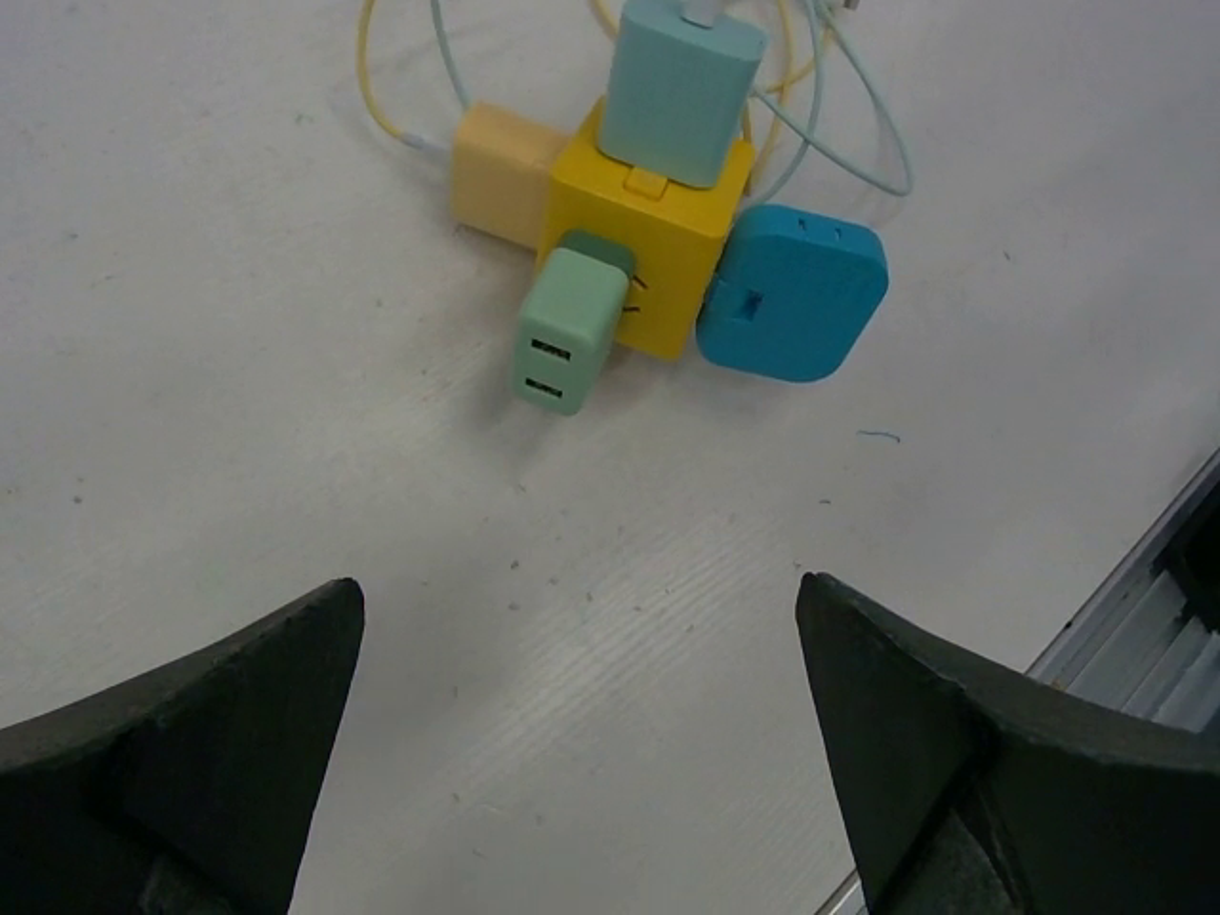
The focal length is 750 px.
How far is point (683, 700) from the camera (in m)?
0.295
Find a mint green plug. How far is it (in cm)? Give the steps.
Position in the image: (567, 338)
Edges: (536, 402), (594, 257)
Span in pixels = √((594 - 536)² + (402 - 257)²) = 156 px
Real span ≈ 4.9 cm
Distance = focal length · real span / span in pixels = 750 · 4.9 / 156 = 23.6 cm
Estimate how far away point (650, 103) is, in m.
0.221
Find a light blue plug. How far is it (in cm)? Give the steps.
Position in the image: (681, 86)
Edges: (611, 68), (743, 112)
Span in pixels = √((743 - 611)² + (112 - 68)²) = 139 px
Real span ≈ 4.1 cm
Distance = focal length · real span / span in pixels = 750 · 4.1 / 139 = 22.1 cm
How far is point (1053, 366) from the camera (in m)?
0.389
